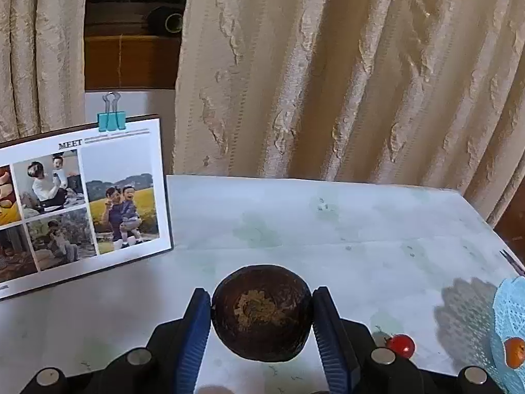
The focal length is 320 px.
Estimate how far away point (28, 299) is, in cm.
23.9
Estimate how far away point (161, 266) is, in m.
0.31
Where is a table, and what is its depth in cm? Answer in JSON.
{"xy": [316, 235], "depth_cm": 39.9}
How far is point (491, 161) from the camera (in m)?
0.82
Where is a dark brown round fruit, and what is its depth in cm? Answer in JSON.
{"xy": [261, 319], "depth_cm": 11.2}
